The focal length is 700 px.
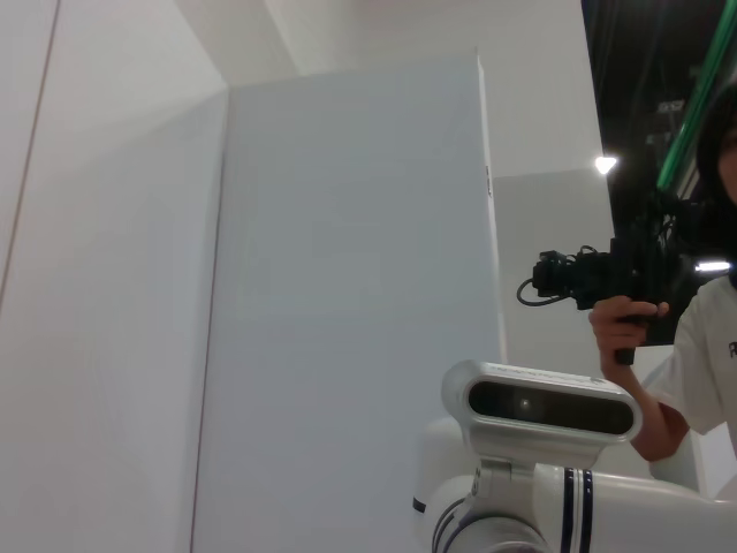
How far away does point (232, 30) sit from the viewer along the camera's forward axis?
3.750 feet

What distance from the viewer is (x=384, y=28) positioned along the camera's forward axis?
93.44 inches

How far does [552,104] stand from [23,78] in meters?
1.890

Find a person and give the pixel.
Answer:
(691, 369)

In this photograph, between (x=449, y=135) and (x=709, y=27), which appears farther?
(x=709, y=27)

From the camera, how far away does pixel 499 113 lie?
2.243 meters

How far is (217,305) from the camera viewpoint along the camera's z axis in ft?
3.134

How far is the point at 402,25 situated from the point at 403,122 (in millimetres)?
1520

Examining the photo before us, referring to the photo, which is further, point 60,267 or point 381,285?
point 381,285

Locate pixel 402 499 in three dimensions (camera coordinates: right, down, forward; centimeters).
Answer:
(4.7, 25.0, 80.1)

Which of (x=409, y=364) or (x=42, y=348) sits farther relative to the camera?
(x=409, y=364)

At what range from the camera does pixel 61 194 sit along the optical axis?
652 mm

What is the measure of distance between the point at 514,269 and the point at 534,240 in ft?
0.361

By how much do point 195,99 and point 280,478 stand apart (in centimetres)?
51.9

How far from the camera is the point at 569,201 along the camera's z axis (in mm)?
2130

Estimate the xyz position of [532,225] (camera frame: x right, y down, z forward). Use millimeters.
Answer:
(518, -166, 2122)

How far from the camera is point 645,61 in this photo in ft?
14.387

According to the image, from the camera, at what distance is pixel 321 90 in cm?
104.7
